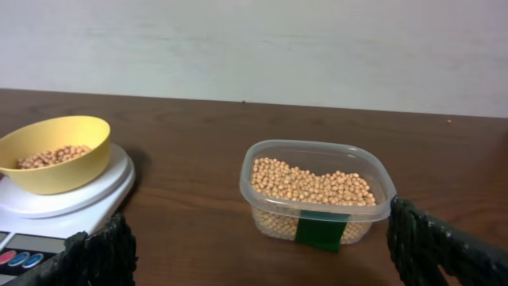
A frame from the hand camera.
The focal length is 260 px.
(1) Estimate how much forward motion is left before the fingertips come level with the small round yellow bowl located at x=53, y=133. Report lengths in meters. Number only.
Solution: 0.239
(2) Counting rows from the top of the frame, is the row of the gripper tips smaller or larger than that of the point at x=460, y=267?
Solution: smaller
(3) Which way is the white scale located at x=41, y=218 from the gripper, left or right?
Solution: left
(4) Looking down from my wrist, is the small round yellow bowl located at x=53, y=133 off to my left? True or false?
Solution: true
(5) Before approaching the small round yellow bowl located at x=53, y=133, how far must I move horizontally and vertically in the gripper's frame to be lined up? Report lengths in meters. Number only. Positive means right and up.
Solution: (-0.265, -0.060)
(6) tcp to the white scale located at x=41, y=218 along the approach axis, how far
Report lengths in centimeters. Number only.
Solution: 14.3
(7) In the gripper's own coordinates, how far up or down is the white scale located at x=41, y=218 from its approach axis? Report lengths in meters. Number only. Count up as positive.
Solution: -0.120
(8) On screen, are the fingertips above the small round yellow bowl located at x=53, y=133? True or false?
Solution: false
